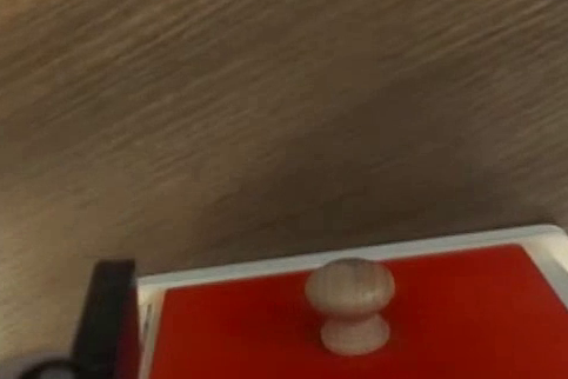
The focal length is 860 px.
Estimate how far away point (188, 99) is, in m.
0.27
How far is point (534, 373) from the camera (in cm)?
21.0
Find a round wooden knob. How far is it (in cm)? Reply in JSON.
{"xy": [352, 287], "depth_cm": 22.3}
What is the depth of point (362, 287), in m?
0.22
